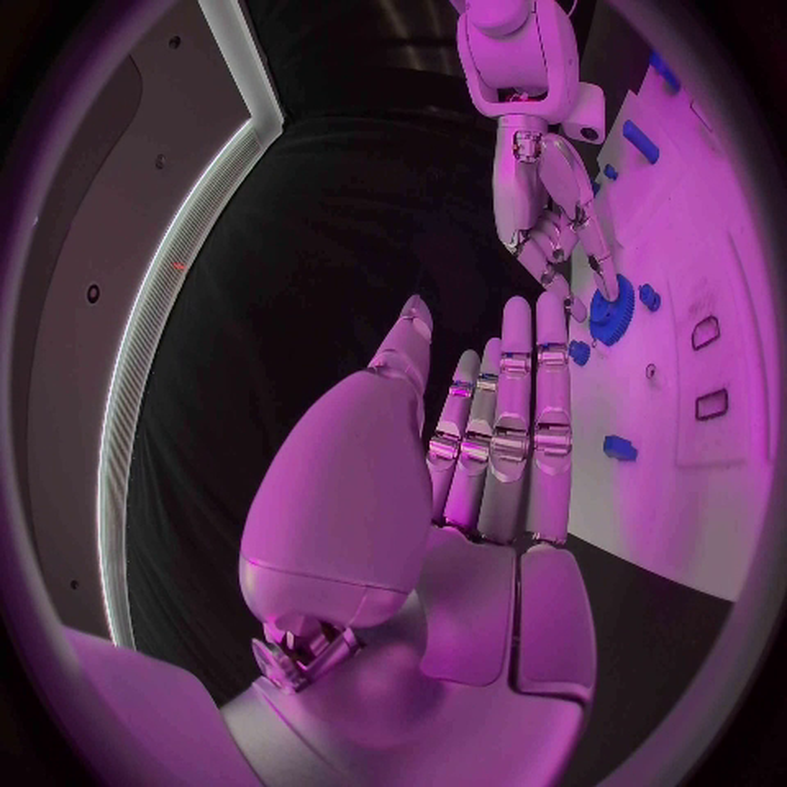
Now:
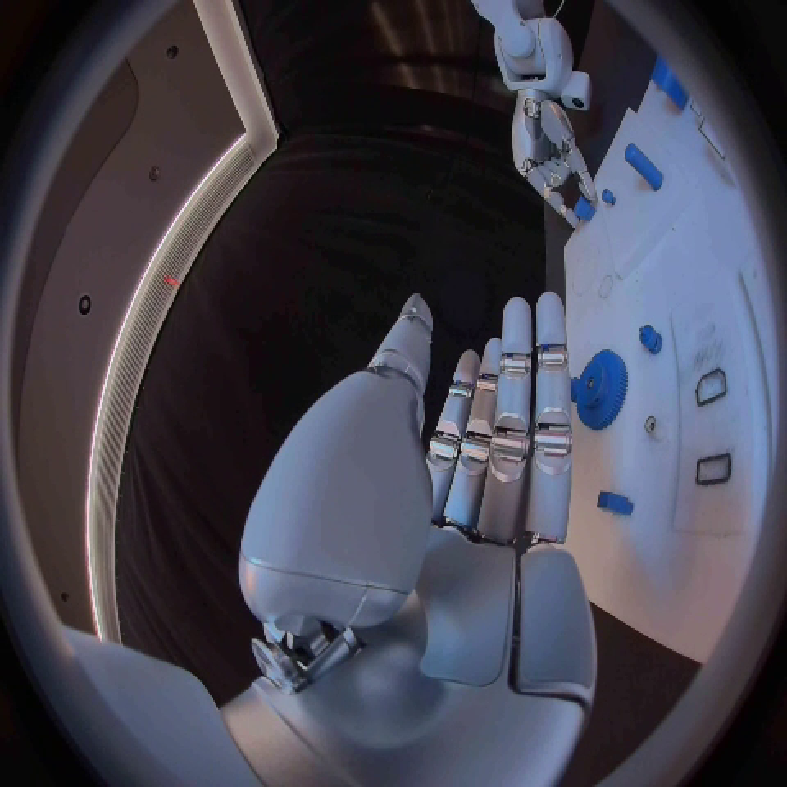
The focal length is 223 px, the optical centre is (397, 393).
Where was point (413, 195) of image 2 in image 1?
[420, 176]
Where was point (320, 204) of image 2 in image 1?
[326, 185]
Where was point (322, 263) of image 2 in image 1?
[329, 242]
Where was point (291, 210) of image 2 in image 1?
[297, 193]
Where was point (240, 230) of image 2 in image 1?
[246, 214]
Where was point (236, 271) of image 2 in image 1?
[244, 254]
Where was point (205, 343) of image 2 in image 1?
[214, 325]
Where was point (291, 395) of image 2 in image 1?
[300, 372]
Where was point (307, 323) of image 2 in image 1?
[316, 301]
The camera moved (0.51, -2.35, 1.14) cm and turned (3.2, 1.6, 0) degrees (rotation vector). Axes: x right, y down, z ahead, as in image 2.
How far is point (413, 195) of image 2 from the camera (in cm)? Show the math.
In image 1: (420, 176)
Lens distortion: too large to triangulate
Estimated depth: about 78.2 cm
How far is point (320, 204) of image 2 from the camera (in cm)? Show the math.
In image 1: (326, 185)
Lens distortion: too large to triangulate
Estimated depth: about 82.7 cm
